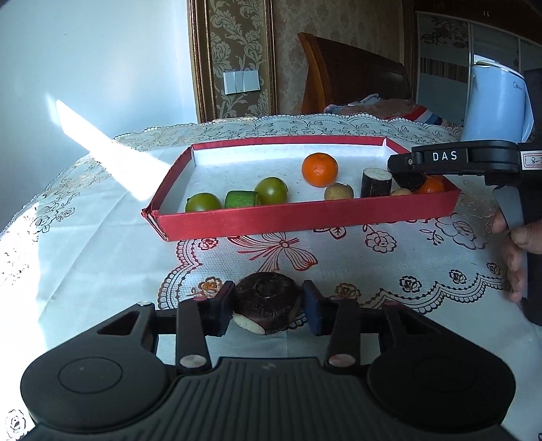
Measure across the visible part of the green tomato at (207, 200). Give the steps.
Actual size ~ 3.0 cm
Opposite edges: (186, 203), (219, 199)
Size in pixels = sqrt((219 - 186)**2 + (203 - 199)**2) = 33 px
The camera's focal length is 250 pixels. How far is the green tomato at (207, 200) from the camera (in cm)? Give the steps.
Depth = focal length * actual size / size in pixels = 250 * 3.0 / 33 = 22.7 cm
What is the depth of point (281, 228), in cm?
22.1
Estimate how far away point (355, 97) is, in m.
1.348
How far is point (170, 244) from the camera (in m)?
0.220
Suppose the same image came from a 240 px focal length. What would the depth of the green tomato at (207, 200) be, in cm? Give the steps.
Depth = focal length * actual size / size in pixels = 240 * 3.0 / 33 = 21.8 cm
